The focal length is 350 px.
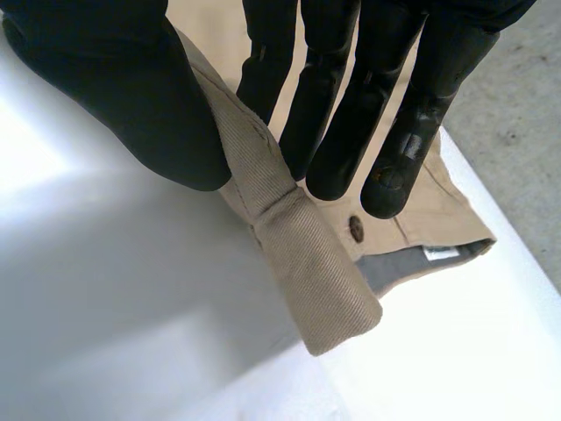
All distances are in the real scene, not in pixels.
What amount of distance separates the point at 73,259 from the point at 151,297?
2.34 inches

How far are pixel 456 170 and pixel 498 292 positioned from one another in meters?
0.202

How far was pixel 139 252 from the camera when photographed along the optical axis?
260 mm

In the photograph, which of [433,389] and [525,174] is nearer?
[433,389]

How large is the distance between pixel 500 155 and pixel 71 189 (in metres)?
0.626

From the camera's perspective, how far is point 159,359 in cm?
24.0

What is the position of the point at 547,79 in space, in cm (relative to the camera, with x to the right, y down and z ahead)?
(41.0, -19.5, 52.0)

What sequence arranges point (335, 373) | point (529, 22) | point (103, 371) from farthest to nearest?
1. point (529, 22)
2. point (335, 373)
3. point (103, 371)

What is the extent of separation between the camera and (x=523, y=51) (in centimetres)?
53.0

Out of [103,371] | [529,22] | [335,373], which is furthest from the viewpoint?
[529,22]

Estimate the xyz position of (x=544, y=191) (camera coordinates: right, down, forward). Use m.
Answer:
(0.431, -0.026, 0.551)

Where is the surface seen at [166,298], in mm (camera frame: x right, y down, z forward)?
(-82, 68, 257)

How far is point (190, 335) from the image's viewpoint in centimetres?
25.6

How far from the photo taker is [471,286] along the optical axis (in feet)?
1.498

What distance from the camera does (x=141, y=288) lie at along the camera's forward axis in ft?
0.823

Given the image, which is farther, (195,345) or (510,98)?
(510,98)

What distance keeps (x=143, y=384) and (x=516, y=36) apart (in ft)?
2.206

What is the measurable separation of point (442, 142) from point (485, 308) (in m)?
0.283

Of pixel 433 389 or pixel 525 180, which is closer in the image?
pixel 433 389

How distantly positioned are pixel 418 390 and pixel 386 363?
0.042m

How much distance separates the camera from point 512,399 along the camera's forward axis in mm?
390

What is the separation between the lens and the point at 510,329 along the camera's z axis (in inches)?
17.95

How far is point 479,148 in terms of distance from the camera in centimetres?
59.6
